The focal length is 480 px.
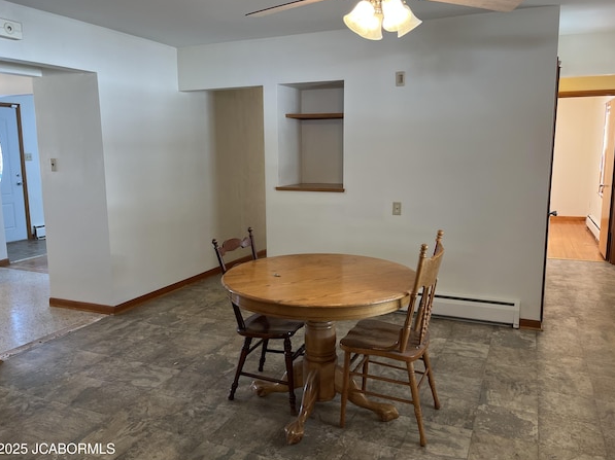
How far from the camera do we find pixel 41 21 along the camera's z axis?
3.45 metres

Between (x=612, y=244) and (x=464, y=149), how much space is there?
321cm

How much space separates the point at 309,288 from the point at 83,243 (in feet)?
8.89

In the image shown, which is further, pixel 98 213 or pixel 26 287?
pixel 26 287

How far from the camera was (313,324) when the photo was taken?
253cm

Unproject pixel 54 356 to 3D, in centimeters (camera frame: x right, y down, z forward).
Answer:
(-174, 87, 335)

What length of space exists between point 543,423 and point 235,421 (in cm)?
158

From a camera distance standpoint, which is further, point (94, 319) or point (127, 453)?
point (94, 319)

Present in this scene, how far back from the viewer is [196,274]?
205 inches

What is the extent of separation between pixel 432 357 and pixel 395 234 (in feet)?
3.89

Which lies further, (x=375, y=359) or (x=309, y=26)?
(x=309, y=26)

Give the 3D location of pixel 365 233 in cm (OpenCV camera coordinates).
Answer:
(50, 3, 420)

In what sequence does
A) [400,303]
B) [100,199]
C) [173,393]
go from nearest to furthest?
[400,303] → [173,393] → [100,199]

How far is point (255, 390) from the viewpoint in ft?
9.06

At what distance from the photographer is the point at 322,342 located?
2.55 m

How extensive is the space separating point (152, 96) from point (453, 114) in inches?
106

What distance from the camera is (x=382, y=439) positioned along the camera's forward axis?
7.66 feet

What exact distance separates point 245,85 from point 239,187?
1.61 m

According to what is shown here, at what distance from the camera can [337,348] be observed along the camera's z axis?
3.46 m

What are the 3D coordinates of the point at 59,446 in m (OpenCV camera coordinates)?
(-1.18, 1.03, 2.34)

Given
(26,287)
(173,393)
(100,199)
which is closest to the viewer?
(173,393)

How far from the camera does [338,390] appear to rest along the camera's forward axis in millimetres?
2598

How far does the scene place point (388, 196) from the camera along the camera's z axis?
405cm
